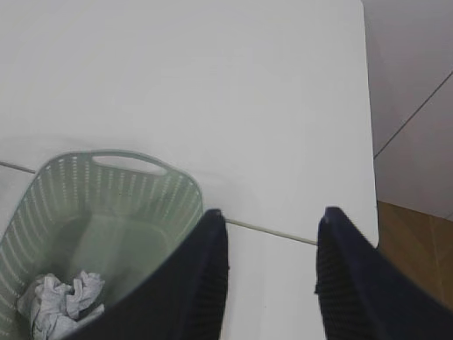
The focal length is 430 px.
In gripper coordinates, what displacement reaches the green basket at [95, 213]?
left 18.0 cm / down 19.4 cm / forward 28.2 cm

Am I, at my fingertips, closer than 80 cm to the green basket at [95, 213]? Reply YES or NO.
YES

